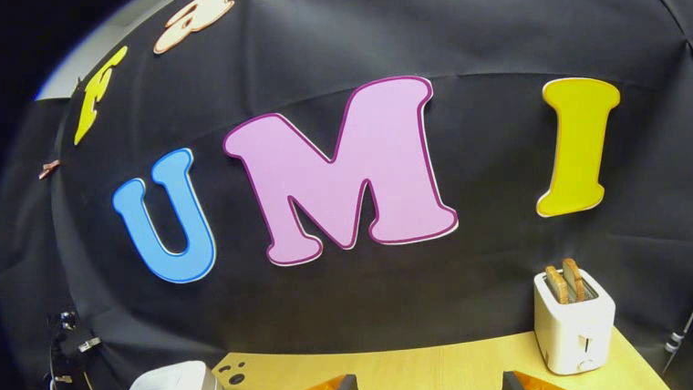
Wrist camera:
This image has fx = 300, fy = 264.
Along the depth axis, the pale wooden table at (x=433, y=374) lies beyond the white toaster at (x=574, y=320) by 15.9cm.
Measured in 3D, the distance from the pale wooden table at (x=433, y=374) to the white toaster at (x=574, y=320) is 32.3cm.
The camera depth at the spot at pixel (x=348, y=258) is 52.4cm.
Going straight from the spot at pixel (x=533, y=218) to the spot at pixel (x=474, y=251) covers 13.1cm.
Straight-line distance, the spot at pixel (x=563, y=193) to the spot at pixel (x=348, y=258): 41.6cm.
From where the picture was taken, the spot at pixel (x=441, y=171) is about 44.7cm away.
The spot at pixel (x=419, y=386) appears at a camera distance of 44.7cm.
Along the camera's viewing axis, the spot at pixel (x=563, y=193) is 41.3cm out.
